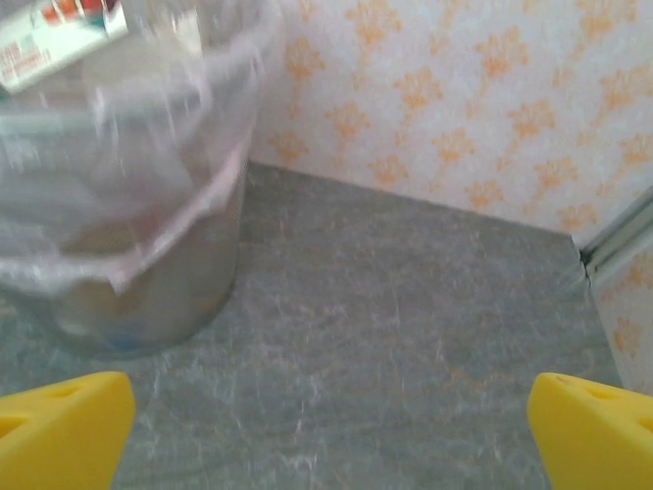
In this image, the depth of the labelled bottle at pixel (57,42) is roughly 23.1 cm.
Between the point at (262,365) and the point at (119,394), the one more in the foreground is the point at (119,394).
The point at (305,37) lies at roughly 44.5 cm from the camera.
Comparing the point at (485,441) and the point at (394,137), the more distant object is the point at (394,137).
Measured point to point, the point at (485,441) and the labelled bottle at pixel (57,42) are 46.6 cm apart.
The point at (415,438) is at a depth of 37.6 cm.
